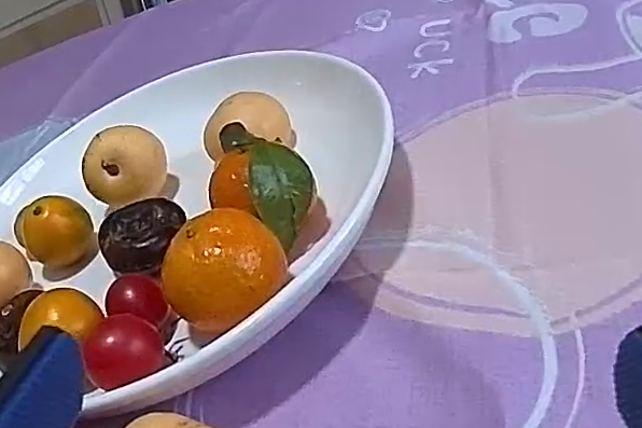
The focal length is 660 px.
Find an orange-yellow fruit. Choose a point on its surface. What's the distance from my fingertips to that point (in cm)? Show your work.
Where the fingertips would meet: at (354, 333), depth ≈ 12.9 cm
Orange-yellow fruit: at (223, 265), depth ≈ 22.8 cm
Ahead = object depth - fingertip depth = 22.8 - 12.9 = 9.9 cm
Right of the fingertips ≈ -4.5 cm
Down from the fingertips ≈ 0.4 cm
Distance = √(ahead² + right² + down²) = √(9.9² + (-4.5)² + 0.4²) = 10.9 cm
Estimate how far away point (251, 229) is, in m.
0.24
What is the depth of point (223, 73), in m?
0.40
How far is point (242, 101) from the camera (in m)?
0.34
